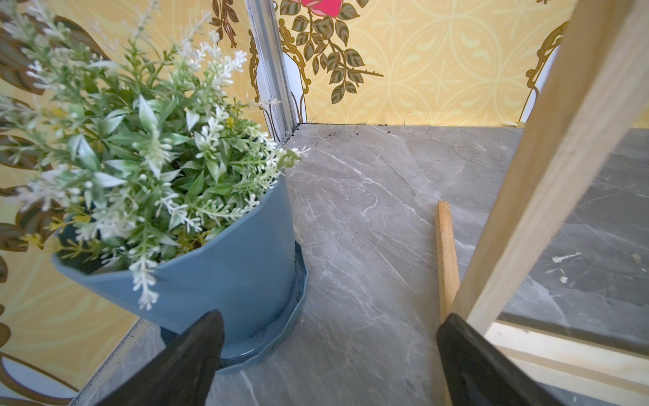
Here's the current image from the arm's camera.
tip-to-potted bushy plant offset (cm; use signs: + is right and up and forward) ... (-8.4, +4.6, +4.6)
